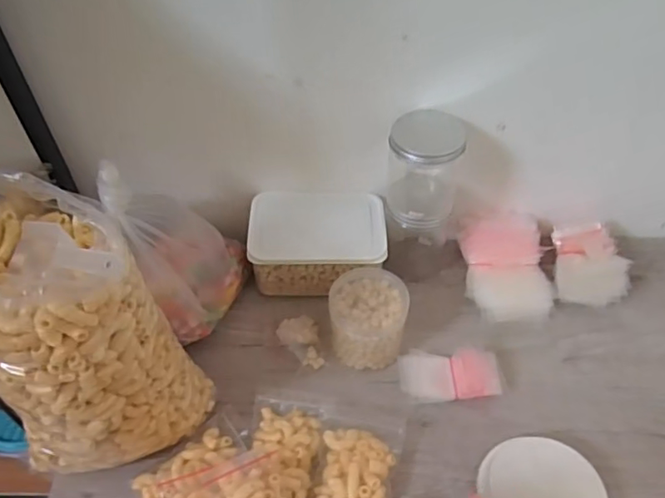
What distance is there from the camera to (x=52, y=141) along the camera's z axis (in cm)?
71.9

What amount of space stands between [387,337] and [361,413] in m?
0.096

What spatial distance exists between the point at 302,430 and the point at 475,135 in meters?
0.420

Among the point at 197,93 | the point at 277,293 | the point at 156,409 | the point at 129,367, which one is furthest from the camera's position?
the point at 277,293

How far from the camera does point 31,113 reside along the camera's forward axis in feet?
2.244

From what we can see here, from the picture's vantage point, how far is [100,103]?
2.328 ft

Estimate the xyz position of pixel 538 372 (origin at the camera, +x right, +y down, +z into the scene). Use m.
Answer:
(0.252, 0.152, 0.721)

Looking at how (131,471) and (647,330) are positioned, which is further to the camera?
(647,330)

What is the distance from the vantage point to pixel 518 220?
2.682 feet

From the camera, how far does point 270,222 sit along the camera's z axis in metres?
0.771

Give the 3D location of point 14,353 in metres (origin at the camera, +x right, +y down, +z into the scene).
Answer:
(-0.254, 0.084, 0.434)

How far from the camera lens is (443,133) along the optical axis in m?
0.678

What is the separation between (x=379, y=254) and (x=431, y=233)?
82 mm

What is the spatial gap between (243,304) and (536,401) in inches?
15.79

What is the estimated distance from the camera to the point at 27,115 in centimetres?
68.5

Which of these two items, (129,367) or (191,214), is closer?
(129,367)

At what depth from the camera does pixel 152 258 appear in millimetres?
673

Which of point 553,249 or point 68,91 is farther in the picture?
point 553,249

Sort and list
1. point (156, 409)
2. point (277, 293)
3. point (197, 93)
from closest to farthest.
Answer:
point (156, 409) → point (197, 93) → point (277, 293)

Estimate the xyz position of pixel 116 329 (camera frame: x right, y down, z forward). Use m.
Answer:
(-0.189, 0.071, 0.482)

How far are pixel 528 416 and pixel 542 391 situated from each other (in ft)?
0.124

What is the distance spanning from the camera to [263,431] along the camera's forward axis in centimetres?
65.8

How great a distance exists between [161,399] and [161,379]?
0.082 feet
